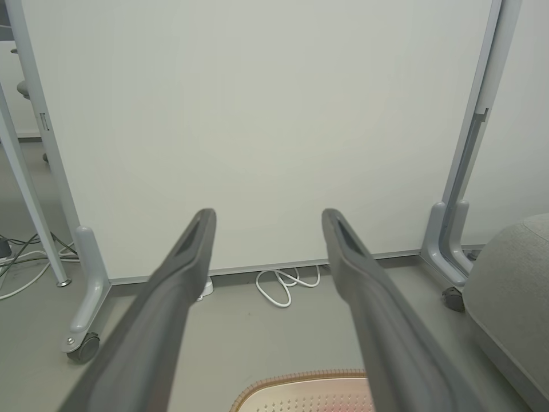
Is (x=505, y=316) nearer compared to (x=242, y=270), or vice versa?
(x=505, y=316)

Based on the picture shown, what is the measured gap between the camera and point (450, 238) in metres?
0.86

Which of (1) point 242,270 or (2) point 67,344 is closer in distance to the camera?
(2) point 67,344

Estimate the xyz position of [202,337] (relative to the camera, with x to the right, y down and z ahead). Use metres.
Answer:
(-0.175, 0.323, 0.688)

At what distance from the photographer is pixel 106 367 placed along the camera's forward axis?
5.4 centimetres

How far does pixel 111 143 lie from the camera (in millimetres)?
605

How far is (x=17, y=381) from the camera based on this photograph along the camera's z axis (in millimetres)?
579

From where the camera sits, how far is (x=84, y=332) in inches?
24.58

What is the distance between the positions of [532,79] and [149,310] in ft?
3.24

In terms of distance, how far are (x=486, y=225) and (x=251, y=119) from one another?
817mm

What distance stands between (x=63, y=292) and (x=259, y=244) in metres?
0.61

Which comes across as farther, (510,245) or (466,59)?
(466,59)

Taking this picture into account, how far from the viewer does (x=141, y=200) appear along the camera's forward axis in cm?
67.3

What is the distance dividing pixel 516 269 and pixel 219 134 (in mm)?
645

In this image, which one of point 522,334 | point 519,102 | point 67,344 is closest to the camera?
point 522,334

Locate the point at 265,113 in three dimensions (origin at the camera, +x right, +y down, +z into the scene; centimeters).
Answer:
(-1.9, -21.1, 62.2)

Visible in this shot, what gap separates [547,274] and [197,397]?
67.4cm

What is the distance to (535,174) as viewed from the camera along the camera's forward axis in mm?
809

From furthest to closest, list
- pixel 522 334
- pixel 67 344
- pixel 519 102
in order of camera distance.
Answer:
pixel 519 102 → pixel 67 344 → pixel 522 334

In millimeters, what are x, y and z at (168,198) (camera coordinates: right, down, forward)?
(-256, -19, 680)

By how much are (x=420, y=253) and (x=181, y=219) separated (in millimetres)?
731

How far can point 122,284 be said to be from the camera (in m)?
0.85

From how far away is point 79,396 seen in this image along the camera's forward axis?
50mm
